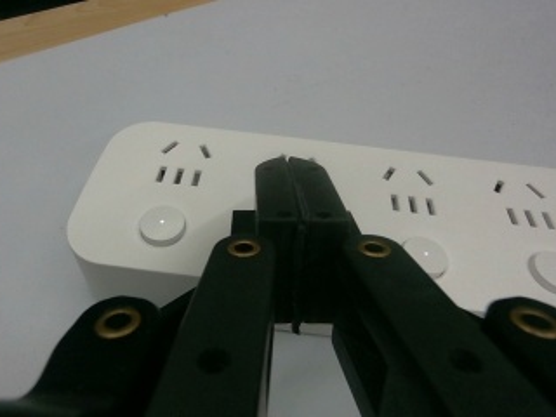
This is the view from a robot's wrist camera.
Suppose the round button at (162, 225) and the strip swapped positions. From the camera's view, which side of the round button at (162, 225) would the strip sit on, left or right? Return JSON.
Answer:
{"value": "left"}
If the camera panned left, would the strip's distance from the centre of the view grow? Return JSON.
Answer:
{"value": "yes"}
